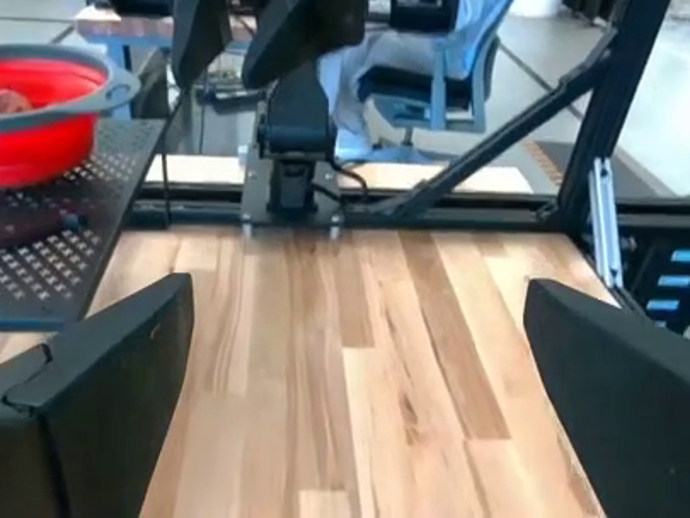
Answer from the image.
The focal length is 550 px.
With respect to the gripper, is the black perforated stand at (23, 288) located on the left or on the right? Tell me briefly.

Left, judging by the image.

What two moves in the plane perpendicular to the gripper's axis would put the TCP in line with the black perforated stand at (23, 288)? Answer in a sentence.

Move 20.6 centimeters left and 11.5 centimeters down.

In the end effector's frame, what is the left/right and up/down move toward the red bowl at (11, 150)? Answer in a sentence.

Go 24.9 centimeters left and 4.3 centimeters down.

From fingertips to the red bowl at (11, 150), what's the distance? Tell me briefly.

41.0 centimeters from the fingertips.

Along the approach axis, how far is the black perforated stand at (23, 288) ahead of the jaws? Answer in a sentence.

It's 23.0 centimeters.

